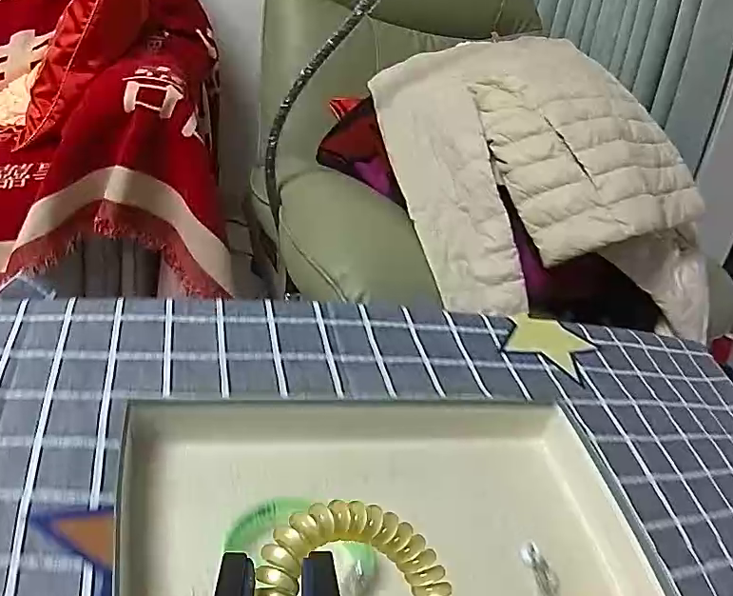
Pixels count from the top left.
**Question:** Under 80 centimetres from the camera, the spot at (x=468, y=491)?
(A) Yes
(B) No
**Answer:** (A) Yes

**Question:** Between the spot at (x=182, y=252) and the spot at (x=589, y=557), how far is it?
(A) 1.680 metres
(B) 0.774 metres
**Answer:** (B) 0.774 metres

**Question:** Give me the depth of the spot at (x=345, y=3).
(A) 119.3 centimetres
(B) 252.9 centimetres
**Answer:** (A) 119.3 centimetres

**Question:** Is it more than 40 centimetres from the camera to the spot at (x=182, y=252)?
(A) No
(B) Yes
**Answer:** (B) Yes

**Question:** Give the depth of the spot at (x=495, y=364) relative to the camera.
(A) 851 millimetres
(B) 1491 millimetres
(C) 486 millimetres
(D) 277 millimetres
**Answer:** (C) 486 millimetres

